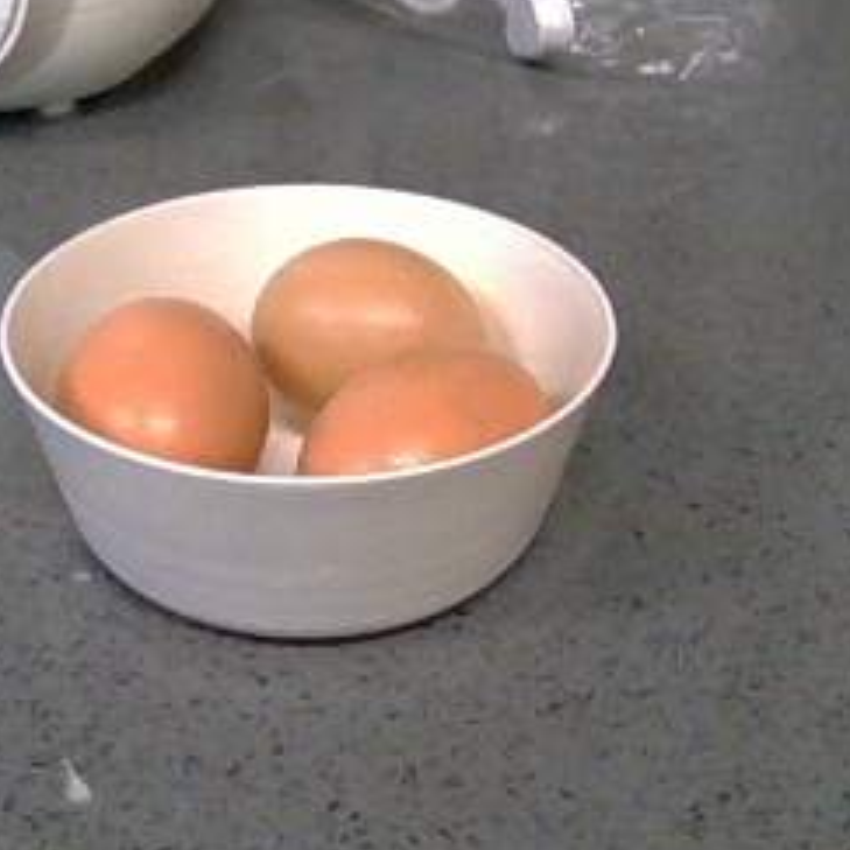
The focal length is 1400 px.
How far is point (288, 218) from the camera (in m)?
0.32
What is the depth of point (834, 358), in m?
0.36
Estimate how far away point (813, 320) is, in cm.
37.5
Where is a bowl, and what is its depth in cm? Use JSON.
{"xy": [271, 554], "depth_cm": 23.6}
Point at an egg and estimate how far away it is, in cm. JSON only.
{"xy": [162, 379], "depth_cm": 26.3}
